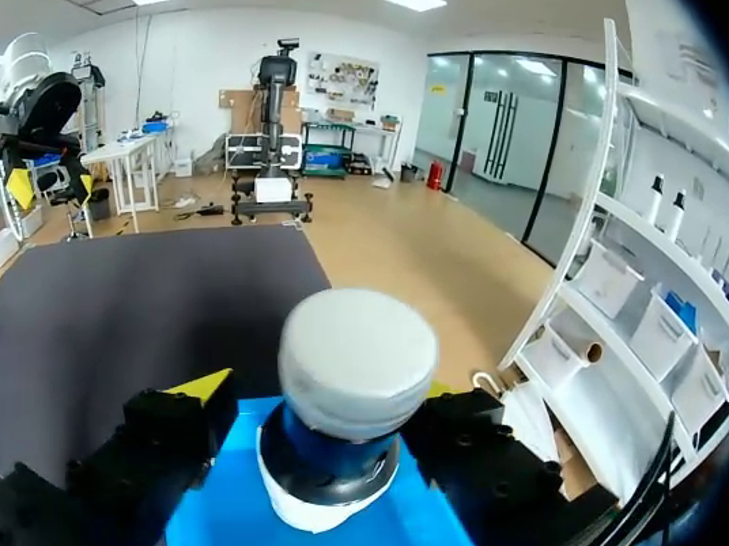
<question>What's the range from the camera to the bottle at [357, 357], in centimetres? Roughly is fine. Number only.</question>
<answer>6</answer>
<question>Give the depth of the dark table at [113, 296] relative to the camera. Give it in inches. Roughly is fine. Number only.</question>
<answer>12</answer>
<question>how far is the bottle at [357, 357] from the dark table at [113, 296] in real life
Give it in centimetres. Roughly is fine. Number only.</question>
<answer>43</answer>
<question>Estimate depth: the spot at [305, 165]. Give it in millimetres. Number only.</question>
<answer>3593</answer>
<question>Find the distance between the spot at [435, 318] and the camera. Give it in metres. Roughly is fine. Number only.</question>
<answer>1.66</answer>
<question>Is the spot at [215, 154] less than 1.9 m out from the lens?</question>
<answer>no</answer>
